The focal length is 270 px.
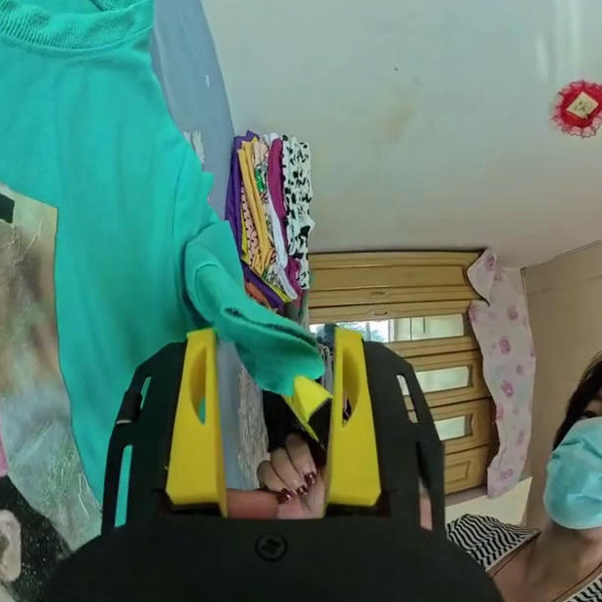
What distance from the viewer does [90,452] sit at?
10.3cm

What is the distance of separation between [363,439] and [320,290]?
168.6cm

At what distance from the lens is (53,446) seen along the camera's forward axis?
0.257ft

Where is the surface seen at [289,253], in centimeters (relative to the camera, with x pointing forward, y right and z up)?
(56.1, -2.3, 9.8)

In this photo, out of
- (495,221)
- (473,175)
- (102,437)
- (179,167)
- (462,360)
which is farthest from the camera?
(462,360)

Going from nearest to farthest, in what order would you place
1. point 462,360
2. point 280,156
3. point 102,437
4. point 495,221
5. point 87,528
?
point 87,528, point 102,437, point 280,156, point 495,221, point 462,360

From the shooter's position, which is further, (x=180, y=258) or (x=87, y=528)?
(x=180, y=258)

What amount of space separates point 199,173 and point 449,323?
1884mm

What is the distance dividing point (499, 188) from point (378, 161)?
637 mm

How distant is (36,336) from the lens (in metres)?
0.083

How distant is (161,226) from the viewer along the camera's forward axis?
0.227 metres

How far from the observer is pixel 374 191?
1117 mm

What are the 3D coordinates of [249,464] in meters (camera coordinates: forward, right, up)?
(0.546, -0.114, -0.373)

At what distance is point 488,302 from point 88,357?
2.238 meters

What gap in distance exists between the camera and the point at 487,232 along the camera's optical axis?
1.527 metres

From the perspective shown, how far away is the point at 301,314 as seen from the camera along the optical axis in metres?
1.312

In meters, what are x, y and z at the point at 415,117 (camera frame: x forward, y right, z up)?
(0.688, 0.348, 0.553)

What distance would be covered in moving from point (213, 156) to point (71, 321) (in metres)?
0.439

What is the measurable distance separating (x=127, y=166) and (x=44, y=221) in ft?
0.325

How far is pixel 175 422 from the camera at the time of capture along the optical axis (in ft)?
0.231

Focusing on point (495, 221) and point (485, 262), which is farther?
point (485, 262)

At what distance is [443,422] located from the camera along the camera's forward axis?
1701 mm

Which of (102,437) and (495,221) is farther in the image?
(495,221)
